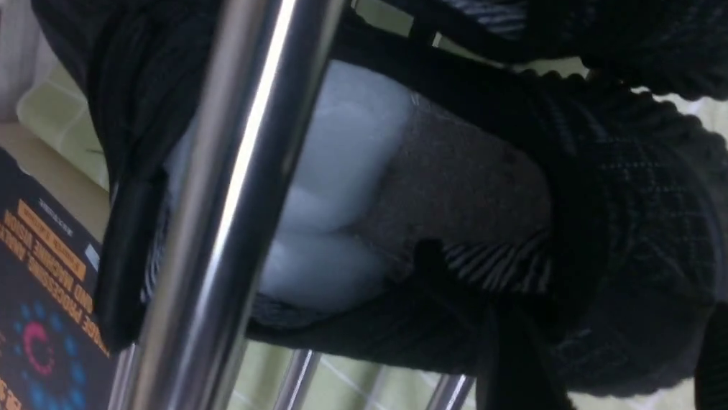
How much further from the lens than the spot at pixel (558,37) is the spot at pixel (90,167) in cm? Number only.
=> 35
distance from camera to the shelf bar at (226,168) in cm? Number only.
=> 7
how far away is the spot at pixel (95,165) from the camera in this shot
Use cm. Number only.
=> 47
